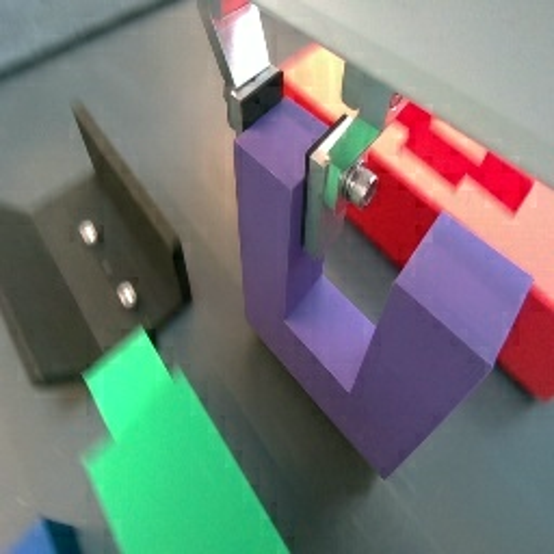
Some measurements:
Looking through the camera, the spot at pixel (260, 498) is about 17.5 cm away.
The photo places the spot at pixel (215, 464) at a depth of 8.8 cm.
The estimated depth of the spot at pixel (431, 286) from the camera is 10.0 cm.
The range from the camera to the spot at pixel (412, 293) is 10.0 cm.
